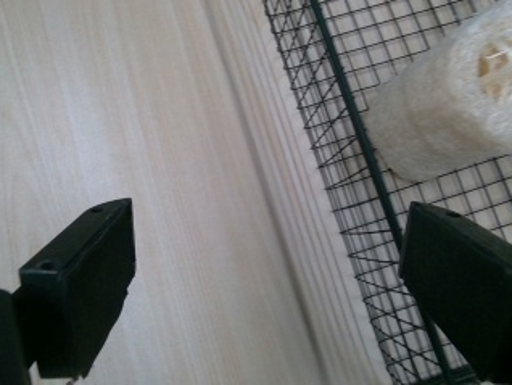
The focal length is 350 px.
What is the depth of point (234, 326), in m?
0.20
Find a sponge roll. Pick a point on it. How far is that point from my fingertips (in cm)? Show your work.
Where the fingertips would meet: pixel (260, 218), depth ≈ 11.2 cm
Sponge roll: pixel (472, 95), depth ≈ 13.6 cm
Ahead = object depth - fingertip depth = 13.6 - 11.2 = 2.4 cm
Right of the fingertips ≈ 8.5 cm
Down from the fingertips ≈ -4.6 cm
Distance = sqrt(ahead^2 + right^2 + down^2) = sqrt(2.4^2 + 8.5^2 + (-4.6)^2) = 10.0 cm
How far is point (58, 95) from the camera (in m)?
0.21
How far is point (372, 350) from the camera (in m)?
0.20
